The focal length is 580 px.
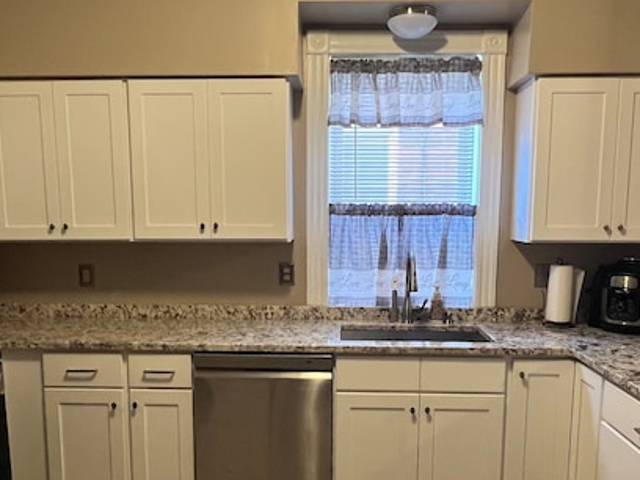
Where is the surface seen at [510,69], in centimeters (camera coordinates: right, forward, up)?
(96, 301, 85)

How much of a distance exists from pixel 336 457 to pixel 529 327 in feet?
3.89

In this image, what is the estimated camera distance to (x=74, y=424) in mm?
2562

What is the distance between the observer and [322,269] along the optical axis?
3.13m

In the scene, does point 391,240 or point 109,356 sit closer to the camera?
point 109,356

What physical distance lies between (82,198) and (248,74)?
3.24ft

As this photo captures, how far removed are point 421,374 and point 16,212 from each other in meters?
2.06

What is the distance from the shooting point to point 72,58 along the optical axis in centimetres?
278

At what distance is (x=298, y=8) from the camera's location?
9.10 feet

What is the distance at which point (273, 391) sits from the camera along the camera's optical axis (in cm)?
249

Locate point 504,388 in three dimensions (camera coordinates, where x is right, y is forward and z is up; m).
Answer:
(0.80, 2.46, -0.65)

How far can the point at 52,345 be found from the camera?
8.28ft

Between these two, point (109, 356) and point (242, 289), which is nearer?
point (109, 356)

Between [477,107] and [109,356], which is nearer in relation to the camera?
[109,356]

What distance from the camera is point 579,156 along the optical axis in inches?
107

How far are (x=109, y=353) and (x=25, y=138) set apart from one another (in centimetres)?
112

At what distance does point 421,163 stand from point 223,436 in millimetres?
1707

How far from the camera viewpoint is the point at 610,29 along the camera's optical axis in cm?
266

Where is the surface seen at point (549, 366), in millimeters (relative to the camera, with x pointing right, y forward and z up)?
(991, 2450, -546)

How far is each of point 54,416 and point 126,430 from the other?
33 cm

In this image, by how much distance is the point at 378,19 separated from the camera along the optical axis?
301 centimetres
